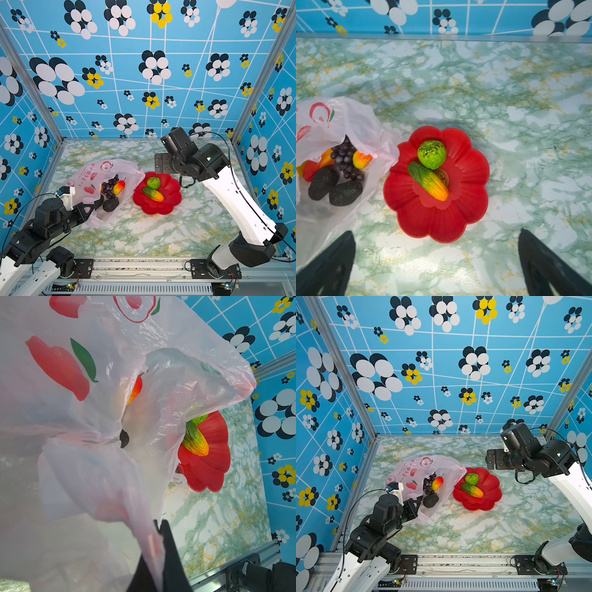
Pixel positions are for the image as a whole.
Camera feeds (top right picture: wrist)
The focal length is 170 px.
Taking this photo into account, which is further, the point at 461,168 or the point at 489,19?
the point at 489,19

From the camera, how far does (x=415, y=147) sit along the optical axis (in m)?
0.43

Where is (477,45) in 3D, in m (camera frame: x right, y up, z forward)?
(0.102, 0.299, 0.517)

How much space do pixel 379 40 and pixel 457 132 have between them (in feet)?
1.39

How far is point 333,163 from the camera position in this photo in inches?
17.74

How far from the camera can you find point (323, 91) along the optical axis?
52.7 centimetres

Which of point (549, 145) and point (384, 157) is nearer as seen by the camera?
point (384, 157)

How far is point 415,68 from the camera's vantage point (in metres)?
0.52

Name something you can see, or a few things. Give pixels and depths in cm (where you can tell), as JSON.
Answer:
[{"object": "half-hidden red fruit", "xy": [310, 171], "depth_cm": 43.6}, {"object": "red-yellow mango", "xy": [362, 158]}]

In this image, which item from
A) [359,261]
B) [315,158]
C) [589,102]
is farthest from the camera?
[589,102]

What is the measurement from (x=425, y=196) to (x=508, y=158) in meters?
0.23

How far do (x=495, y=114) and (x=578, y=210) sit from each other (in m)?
0.28

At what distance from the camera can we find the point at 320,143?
376 millimetres

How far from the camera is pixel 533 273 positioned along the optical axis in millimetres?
85

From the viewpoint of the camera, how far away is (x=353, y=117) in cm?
30.4

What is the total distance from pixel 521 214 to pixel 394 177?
31.6cm

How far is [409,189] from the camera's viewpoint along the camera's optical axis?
17.13 inches

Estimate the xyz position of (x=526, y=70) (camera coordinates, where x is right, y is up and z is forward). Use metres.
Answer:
(0.235, 0.208, 0.486)
